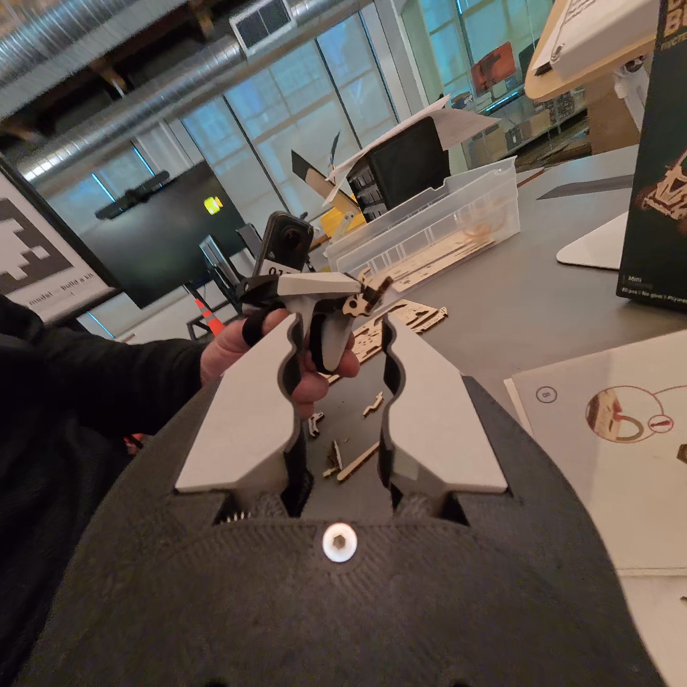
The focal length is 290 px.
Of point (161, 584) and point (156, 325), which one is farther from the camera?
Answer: point (156, 325)
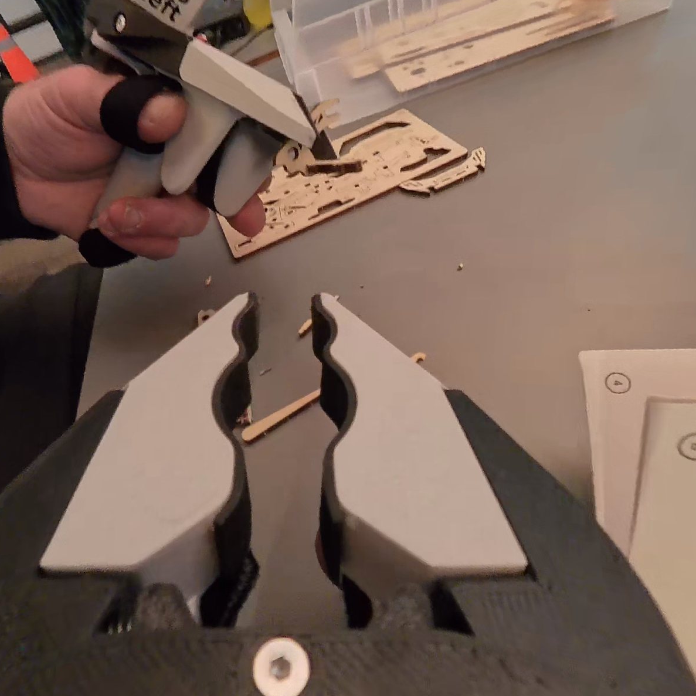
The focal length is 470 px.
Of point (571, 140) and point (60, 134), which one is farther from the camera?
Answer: point (571, 140)
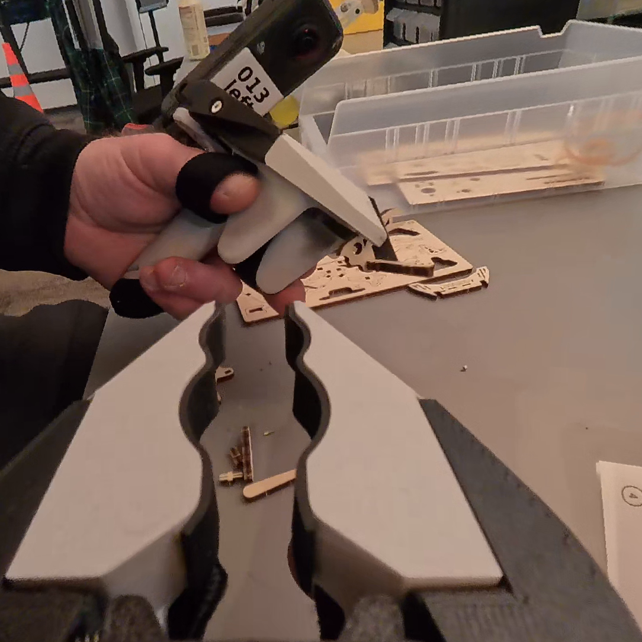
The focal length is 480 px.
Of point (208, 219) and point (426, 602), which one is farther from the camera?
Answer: point (208, 219)
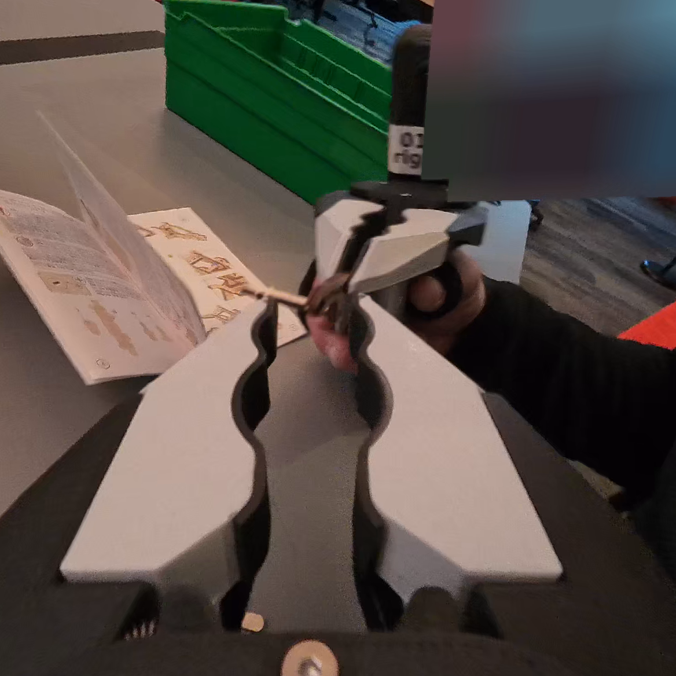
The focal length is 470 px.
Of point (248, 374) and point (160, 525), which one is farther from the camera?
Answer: point (248, 374)
